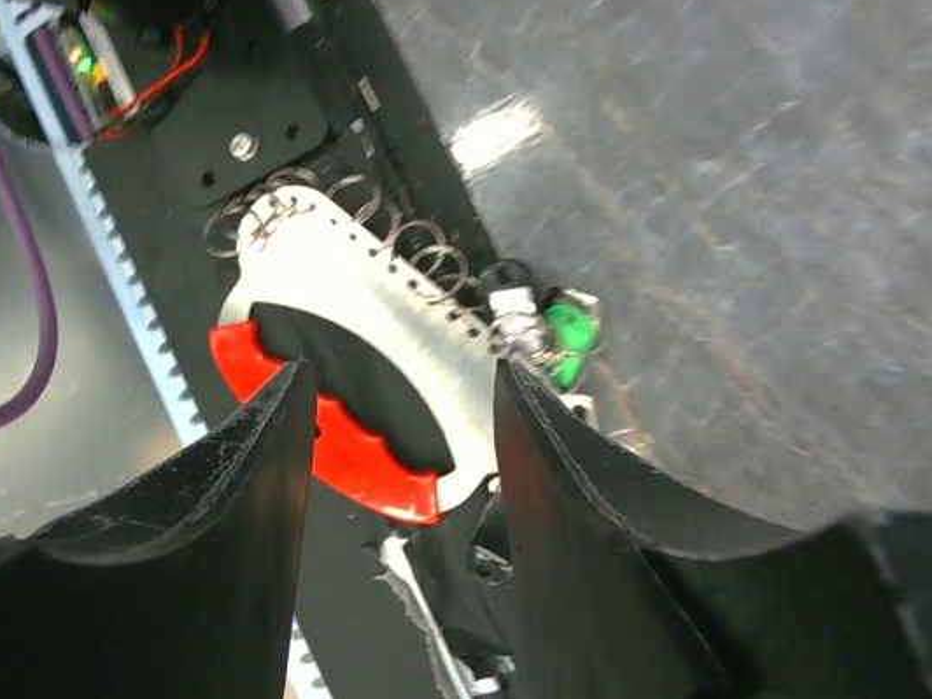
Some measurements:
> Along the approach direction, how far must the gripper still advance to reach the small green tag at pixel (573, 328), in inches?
~3.4 inches
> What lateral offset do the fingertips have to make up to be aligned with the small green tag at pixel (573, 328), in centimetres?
6.3 centimetres to the right
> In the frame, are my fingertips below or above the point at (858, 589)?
above
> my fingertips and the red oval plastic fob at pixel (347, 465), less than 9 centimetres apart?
no
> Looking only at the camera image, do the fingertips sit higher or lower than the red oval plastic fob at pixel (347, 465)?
higher
